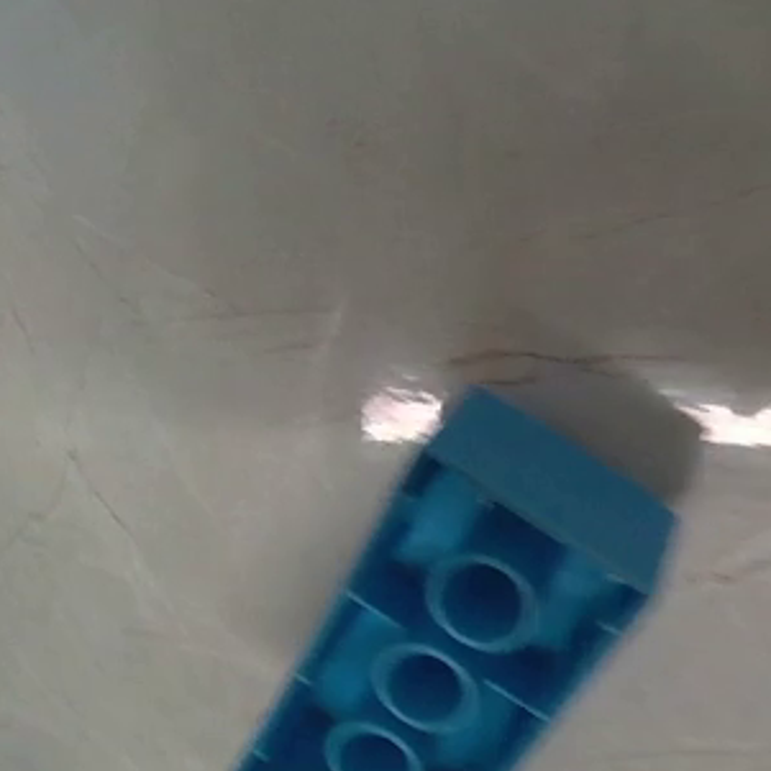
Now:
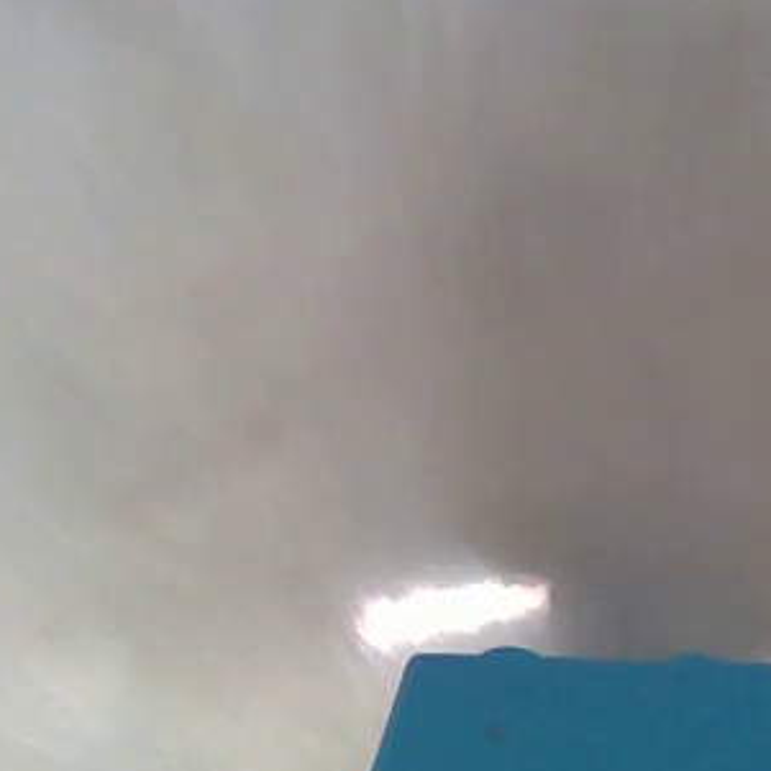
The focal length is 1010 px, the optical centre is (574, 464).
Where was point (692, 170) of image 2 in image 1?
out of view
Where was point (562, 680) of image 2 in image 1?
moved
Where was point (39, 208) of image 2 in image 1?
out of view
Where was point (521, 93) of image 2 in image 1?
out of view
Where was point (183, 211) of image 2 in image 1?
out of view
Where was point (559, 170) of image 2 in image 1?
out of view
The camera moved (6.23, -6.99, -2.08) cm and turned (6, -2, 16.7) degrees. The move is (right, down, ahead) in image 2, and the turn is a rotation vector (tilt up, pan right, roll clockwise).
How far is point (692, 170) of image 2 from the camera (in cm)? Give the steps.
Match in image 1: out of view, so can't triangulate
Depth by eye ~ 9.8 cm
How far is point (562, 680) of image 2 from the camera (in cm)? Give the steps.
Match in image 1: it moved, so can't triangulate
Depth by eye ~ 7.6 cm
